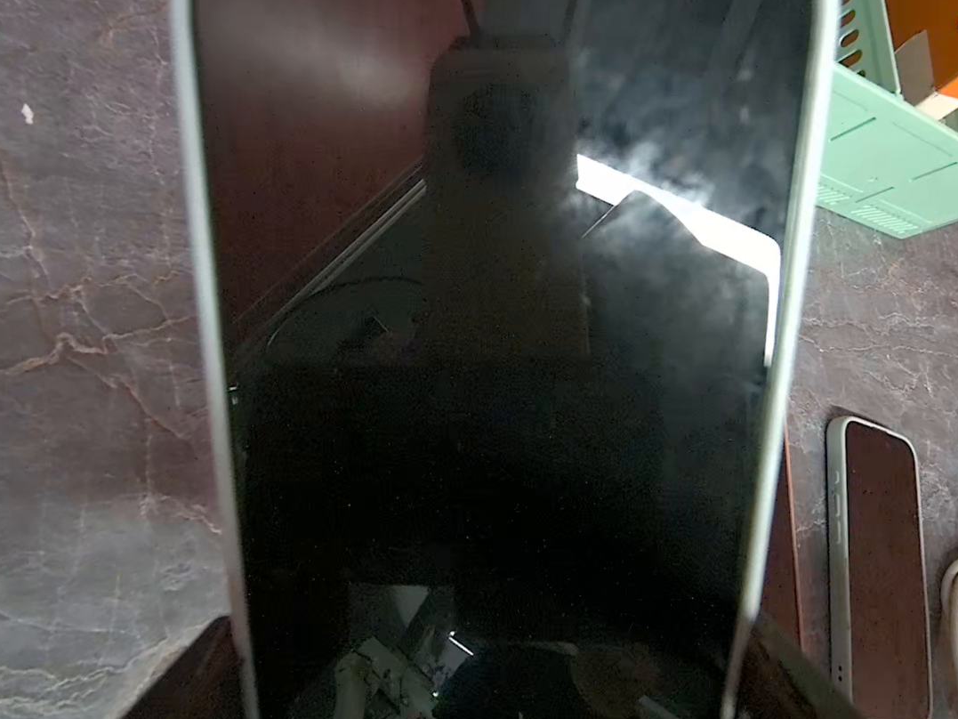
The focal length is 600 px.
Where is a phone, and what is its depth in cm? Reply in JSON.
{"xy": [448, 627], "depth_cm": 8.3}
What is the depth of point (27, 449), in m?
0.177
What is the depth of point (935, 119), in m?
0.317
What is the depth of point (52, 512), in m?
0.176
